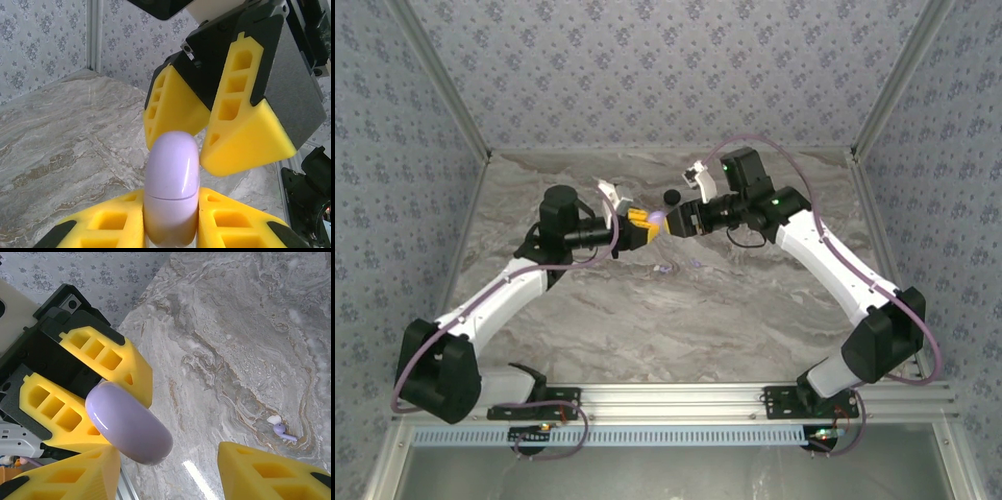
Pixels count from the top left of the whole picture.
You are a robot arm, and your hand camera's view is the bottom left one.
quick check: the case near <129, 422> left or right of the tool tip
Answer:
Left
